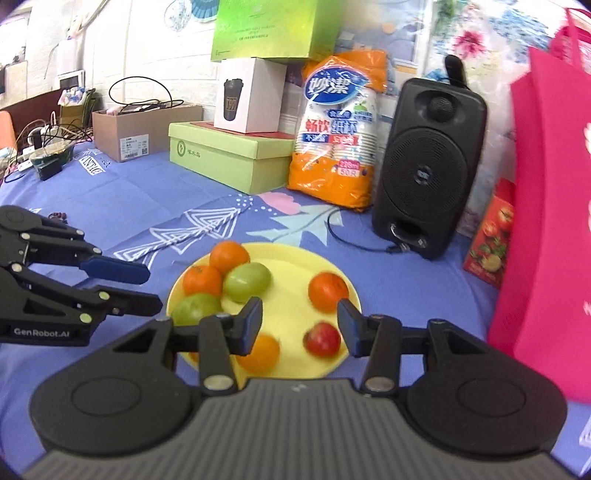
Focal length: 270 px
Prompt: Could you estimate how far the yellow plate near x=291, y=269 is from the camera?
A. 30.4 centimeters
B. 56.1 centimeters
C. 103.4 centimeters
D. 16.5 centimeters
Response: A. 30.4 centimeters

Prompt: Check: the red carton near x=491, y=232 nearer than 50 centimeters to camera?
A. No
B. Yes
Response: B. Yes

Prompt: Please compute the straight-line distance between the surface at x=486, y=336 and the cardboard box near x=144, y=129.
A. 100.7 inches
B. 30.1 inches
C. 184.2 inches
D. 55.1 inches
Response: B. 30.1 inches

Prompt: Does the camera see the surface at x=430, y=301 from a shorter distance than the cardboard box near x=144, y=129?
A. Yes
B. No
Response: A. Yes

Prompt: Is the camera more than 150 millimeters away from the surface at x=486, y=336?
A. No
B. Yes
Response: B. Yes

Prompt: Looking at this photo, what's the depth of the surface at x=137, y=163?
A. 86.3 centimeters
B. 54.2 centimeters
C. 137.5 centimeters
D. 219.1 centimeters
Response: B. 54.2 centimeters

